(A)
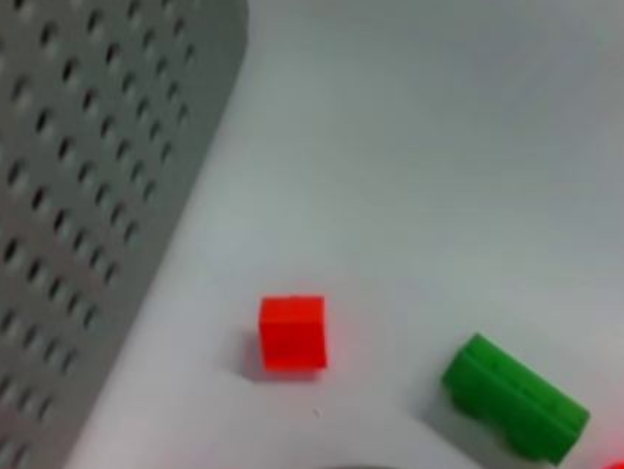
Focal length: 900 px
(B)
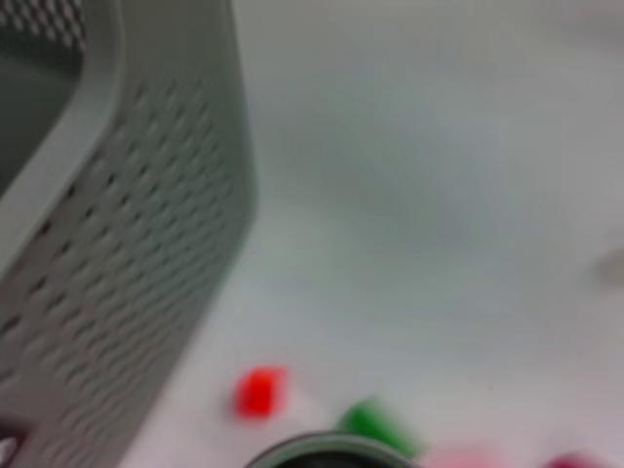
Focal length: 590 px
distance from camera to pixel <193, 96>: 18.9 centimetres
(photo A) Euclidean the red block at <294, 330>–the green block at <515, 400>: 5.3 centimetres
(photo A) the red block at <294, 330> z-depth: 21.3 centimetres
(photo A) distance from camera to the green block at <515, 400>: 20.4 centimetres
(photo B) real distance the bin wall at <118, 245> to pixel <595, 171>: 25.5 centimetres
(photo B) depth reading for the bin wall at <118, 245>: 17.9 centimetres
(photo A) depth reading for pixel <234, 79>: 23.9 centimetres
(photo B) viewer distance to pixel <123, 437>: 24.3 centimetres
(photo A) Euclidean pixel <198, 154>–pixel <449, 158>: 6.7 centimetres
